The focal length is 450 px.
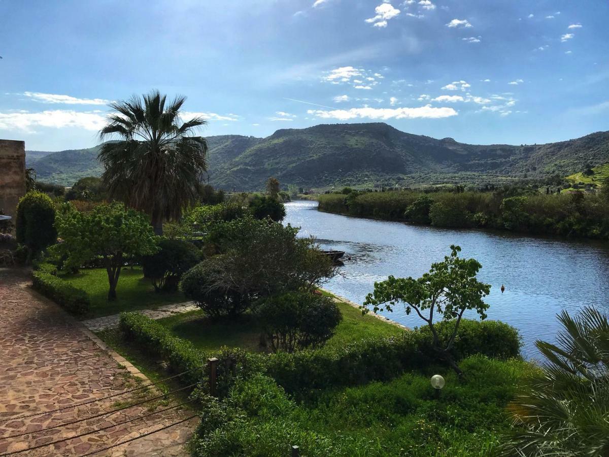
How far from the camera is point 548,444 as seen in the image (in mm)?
3211

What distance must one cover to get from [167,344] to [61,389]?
1.88 metres

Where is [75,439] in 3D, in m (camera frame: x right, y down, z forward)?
(-3.04, 2.81, 5.93)

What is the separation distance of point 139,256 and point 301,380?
8913mm

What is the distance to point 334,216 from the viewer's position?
243 ft

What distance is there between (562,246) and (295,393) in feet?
122

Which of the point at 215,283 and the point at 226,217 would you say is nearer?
the point at 215,283

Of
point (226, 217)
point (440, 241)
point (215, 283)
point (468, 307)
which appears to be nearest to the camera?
point (468, 307)

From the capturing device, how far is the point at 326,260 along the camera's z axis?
12.1m

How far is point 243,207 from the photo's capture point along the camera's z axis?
29.3 metres

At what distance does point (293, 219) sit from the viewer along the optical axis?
65.0 meters

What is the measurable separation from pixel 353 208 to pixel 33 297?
65.0m

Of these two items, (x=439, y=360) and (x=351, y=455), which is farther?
(x=439, y=360)

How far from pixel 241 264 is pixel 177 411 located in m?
4.86

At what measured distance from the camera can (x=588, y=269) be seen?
26656 mm

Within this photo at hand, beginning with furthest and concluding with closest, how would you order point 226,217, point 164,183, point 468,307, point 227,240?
point 226,217
point 164,183
point 227,240
point 468,307

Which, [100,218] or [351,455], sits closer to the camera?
[351,455]

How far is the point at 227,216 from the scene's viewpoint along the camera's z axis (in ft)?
82.3

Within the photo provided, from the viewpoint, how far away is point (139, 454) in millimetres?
5551

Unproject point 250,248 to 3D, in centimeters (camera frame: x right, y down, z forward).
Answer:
(-138, 51, 1134)

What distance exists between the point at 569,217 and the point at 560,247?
9.87m

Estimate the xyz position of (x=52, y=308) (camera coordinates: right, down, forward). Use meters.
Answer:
(-7.13, 2.27, 12.58)

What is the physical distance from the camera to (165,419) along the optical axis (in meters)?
6.55
